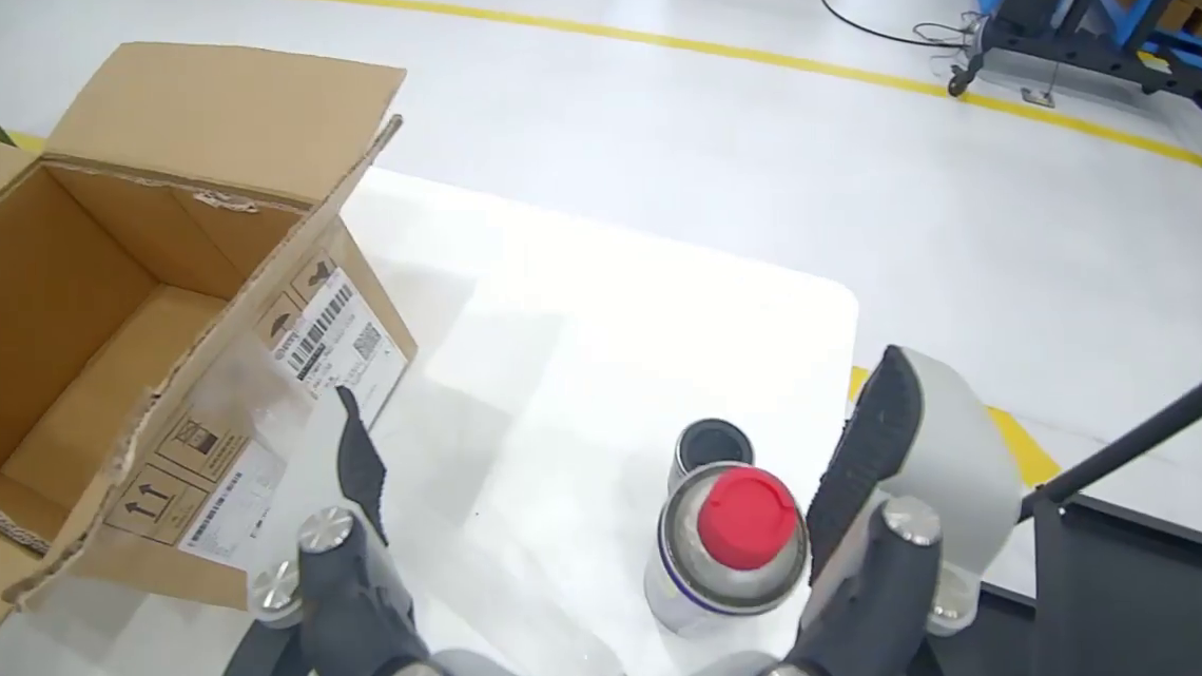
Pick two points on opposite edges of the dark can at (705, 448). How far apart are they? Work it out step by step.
Physical size ≈ 5.0 cm
Edges: (674, 460), (744, 435)
Apparent size = sqrt((744 - 674)^2 + (460 - 435)^2) = 74 px
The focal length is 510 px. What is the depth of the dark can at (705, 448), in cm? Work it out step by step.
Depth = focal length * physical size / apparent size = 510 * 5.0 / 74 = 34.5 cm
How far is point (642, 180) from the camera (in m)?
1.607
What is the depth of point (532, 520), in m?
0.374
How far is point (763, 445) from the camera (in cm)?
40.0
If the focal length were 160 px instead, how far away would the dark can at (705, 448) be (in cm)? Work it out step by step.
Depth = focal length * physical size / apparent size = 160 * 5.0 / 74 = 10.8 cm
